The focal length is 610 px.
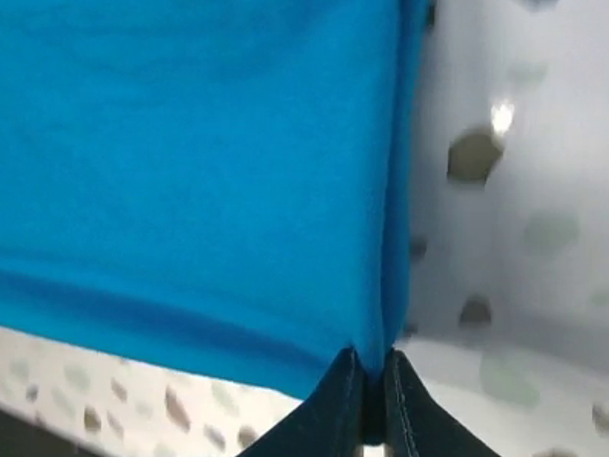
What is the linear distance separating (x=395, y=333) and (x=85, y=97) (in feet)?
0.375

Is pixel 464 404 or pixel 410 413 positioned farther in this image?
pixel 464 404

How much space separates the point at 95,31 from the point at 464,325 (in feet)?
0.416

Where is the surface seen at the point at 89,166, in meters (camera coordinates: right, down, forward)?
(-0.066, -0.019, 0.198)

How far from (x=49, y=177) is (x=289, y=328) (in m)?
0.098

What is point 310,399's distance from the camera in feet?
0.343

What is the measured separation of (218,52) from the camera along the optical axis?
0.515 feet

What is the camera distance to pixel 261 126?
0.158 meters

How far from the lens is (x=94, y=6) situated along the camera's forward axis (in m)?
0.170

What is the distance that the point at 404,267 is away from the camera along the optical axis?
5.86 inches

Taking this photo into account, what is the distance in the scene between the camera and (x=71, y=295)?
8.88 inches

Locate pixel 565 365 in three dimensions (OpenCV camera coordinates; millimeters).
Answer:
(67, 35, 145)

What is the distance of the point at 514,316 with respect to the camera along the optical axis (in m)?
0.149

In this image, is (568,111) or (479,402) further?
(479,402)

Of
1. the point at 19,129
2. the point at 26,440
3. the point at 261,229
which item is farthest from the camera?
the point at 26,440

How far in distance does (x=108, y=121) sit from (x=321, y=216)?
0.245 feet

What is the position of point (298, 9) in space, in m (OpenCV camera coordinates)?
(-0.001, -0.049, 0.141)

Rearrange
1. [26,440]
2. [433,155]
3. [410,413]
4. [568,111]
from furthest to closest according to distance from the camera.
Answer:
[26,440]
[433,155]
[568,111]
[410,413]

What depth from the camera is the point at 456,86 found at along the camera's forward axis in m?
0.136

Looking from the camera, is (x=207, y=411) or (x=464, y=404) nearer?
(x=464, y=404)

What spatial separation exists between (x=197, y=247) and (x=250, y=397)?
7.4 cm

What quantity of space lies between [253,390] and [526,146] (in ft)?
0.454

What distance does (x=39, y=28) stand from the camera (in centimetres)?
18.6
